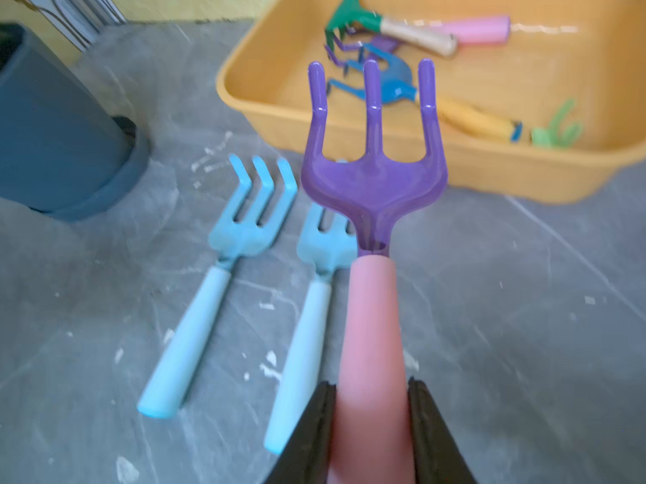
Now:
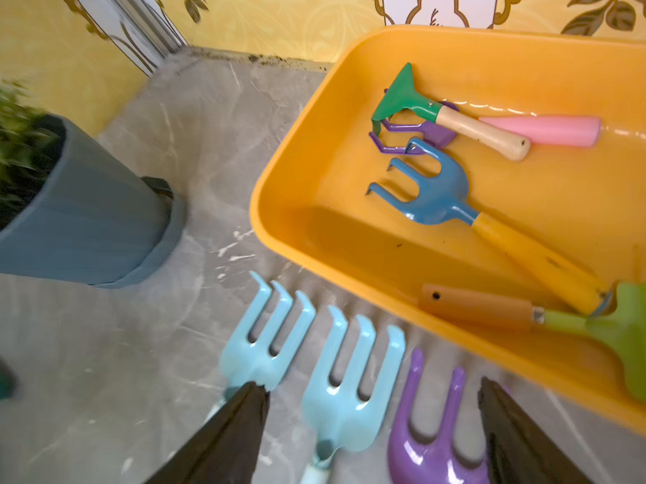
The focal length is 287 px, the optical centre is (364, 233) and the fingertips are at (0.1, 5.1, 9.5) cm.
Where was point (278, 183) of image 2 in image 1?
[243, 71]
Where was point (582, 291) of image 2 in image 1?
[500, 126]
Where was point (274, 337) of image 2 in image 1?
[259, 215]
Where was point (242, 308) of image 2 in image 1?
[223, 202]
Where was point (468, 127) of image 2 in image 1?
[407, 31]
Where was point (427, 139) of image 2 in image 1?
[374, 48]
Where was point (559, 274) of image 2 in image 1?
[483, 117]
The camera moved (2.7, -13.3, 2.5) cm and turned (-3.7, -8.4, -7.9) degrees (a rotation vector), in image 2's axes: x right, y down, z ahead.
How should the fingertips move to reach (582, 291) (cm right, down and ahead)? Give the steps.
Same point in image 1: (500, 126)
Lens distortion: small
With the camera's turn undone = (500, 126) rotated by (3.7, 8.4, 7.9) degrees = (577, 119)
Disparity in y = 119 - 291 = -172 px
Pixels from centre = 119 - 233 = -114 px
Depth = (focal length × move down - pixels from centre × move ahead) / disparity = (287 × (-13.3) - (-114) × 2.5) / (-172) = (-3817.1 - (-285)) / (-172) = -3532.1 / (-172) = 20.5 cm
Right of the camera ≈ 15.5 cm
Down from the camera ≈ 3.9 cm
Offset = (right, down, depth) - fingertips = (15.5, 3.9, 20.5) - (0.1, 5.1, 9.5) = (15.4, -1.2, 11.0) cm
Between the fingers? no
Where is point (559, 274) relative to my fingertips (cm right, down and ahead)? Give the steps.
Same point in image 1: (483, 117)
Lens distortion: small
With the camera's turn undone = (483, 117) rotated by (3.7, 8.4, 7.9) degrees = (559, 107)
Disparity in y = 107 - 274 = -167 px
Pixels from centre = 107 - 233 = -126 px
Depth = (focal length × move down - pixels from centre × move ahead) / disparity = (287 × (-13.3) - (-126) × 2.5) / (-167) = (-3817.1 - (-315)) / (-167) = -3502.1 / (-167) = 21.0 cm
Right of the camera ≈ 14.3 cm
Down from the camera ≈ 2.8 cm
Offset = (right, down, depth) - fingertips = (14.3, 2.8, 21.0) - (0.1, 5.1, 9.5) = (14.2, -2.3, 11.5) cm
Between the fingers? no
